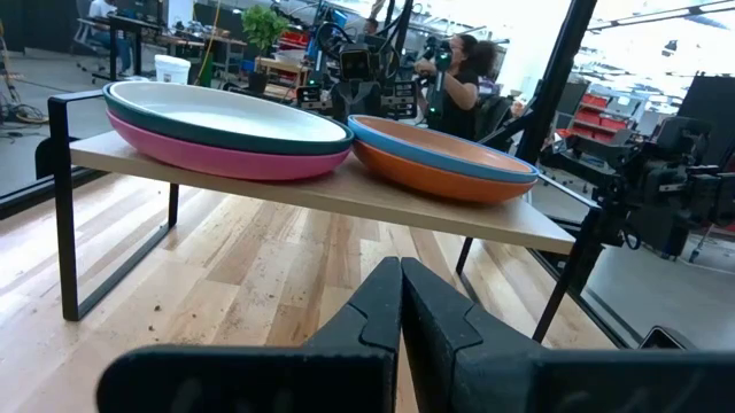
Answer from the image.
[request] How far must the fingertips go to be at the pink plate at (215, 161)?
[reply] 18.1 cm.
